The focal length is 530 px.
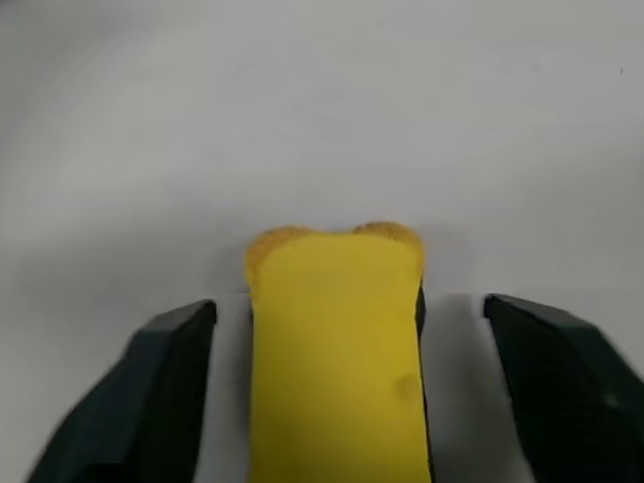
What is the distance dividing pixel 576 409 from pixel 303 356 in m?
0.045

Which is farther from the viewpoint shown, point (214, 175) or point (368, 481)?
point (214, 175)

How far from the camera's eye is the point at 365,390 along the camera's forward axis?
0.092m

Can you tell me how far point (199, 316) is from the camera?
0.311 ft

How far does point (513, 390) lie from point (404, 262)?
0.031 metres

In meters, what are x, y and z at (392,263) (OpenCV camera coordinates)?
(0.014, 0.005, 0.107)

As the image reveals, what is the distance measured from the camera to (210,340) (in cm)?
10.1

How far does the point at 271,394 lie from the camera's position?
9.2 centimetres

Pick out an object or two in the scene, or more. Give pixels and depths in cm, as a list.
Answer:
- eraser (337, 398): 9.0 cm

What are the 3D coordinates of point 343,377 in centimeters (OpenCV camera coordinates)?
(0.4, 2.5, 9.3)

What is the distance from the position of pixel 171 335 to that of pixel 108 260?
0.059m

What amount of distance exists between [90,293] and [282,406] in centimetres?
6.2

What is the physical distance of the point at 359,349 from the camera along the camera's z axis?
0.097 metres

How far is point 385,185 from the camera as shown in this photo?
0.137m

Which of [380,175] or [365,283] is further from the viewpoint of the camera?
[380,175]

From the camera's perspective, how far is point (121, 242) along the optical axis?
0.427 feet

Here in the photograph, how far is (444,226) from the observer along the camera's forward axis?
5.09 inches

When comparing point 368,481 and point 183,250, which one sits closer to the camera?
point 368,481
